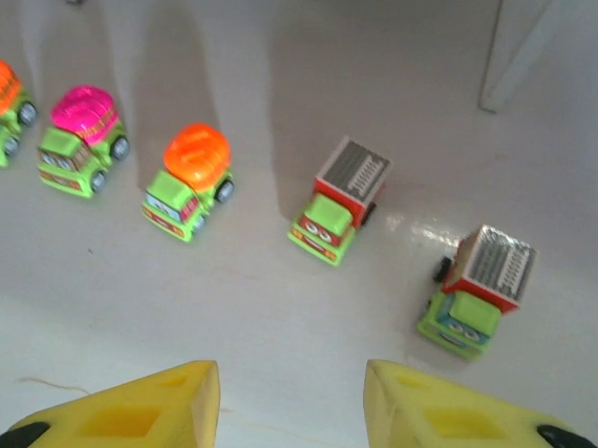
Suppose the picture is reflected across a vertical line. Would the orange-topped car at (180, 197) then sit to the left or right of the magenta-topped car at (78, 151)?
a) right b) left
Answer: b
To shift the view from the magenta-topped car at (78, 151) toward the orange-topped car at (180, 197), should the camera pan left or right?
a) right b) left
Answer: a
